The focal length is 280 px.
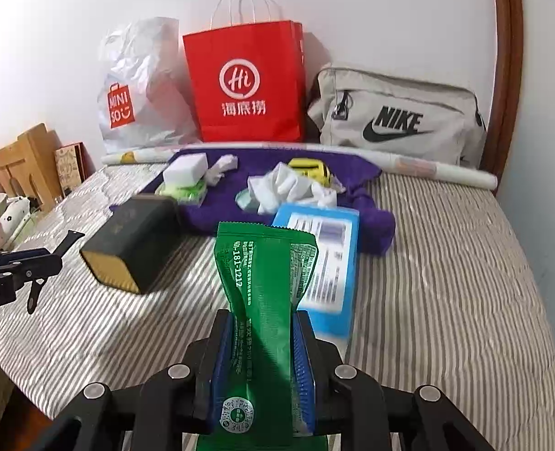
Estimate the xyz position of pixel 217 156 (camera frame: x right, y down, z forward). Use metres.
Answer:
(-0.114, -0.133, 0.517)

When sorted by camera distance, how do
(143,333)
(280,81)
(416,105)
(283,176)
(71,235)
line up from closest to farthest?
1. (71,235)
2. (143,333)
3. (283,176)
4. (416,105)
5. (280,81)

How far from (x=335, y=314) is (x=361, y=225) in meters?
0.135

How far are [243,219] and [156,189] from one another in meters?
0.175

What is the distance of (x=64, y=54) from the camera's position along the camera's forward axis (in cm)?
59.0

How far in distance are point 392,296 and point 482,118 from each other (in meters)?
0.590

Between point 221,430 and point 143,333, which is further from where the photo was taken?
point 143,333

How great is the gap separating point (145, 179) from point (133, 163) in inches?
4.20

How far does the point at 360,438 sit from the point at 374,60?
0.674m

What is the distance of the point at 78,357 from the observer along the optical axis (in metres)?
0.220

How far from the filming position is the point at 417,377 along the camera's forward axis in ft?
0.662

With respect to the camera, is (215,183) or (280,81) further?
(280,81)

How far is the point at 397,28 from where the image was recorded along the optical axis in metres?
0.470

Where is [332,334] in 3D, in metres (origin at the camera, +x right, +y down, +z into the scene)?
(0.039, 0.076, 0.185)

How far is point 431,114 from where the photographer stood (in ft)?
1.450

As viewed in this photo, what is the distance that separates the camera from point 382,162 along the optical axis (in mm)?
472

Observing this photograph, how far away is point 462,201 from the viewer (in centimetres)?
41.5

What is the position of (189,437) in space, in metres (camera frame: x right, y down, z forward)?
(-0.069, 0.169, 0.170)

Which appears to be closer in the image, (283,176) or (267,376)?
(267,376)

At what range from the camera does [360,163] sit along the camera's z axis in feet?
1.483

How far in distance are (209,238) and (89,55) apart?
2.489 feet

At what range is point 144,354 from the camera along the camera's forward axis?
230 millimetres

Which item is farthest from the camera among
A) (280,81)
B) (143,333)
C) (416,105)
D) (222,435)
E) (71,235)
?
(280,81)
